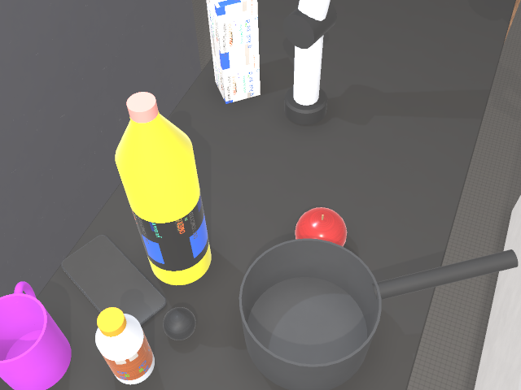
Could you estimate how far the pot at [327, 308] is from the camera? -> Close to 786 mm.
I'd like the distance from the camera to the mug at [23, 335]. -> It's 771 mm away.
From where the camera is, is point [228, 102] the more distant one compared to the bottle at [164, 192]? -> yes
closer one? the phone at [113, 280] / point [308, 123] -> The phone at [113, 280] is the nearer one.
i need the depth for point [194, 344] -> Somewhere near 763 mm.
